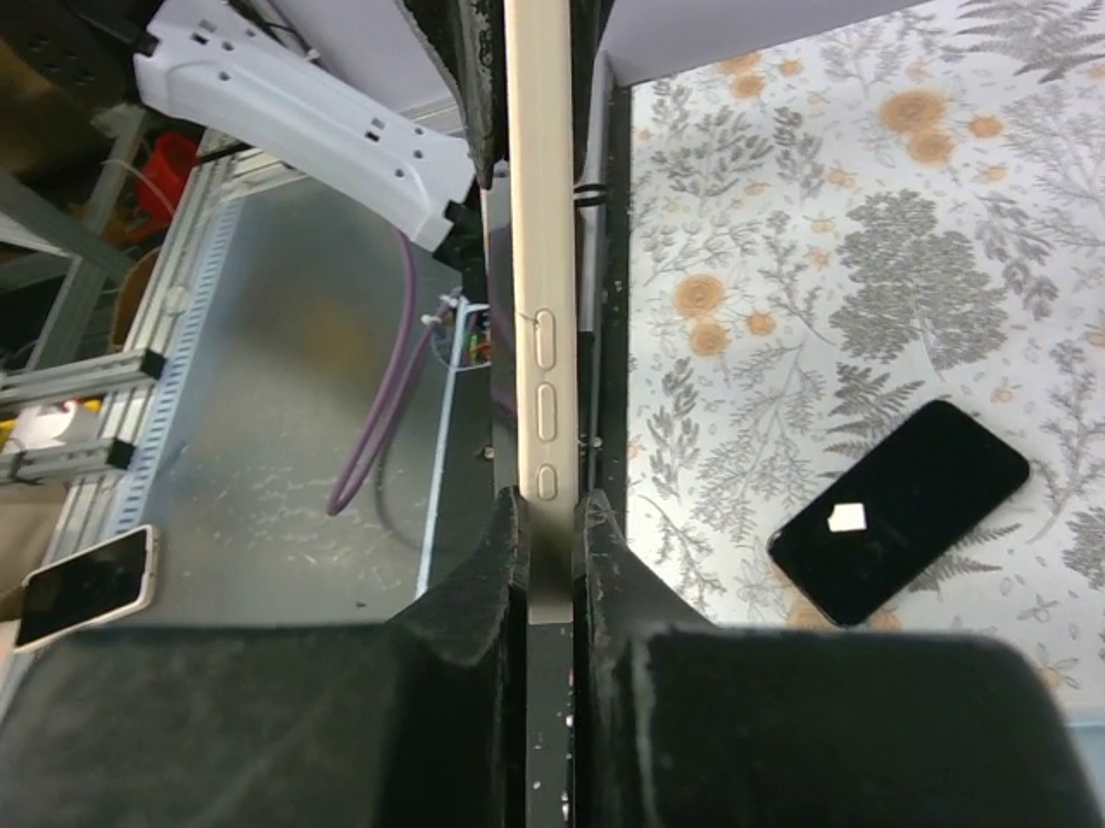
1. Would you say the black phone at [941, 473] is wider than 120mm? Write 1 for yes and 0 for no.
0
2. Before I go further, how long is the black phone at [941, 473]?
about 145mm
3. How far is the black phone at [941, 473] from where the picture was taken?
about 401mm
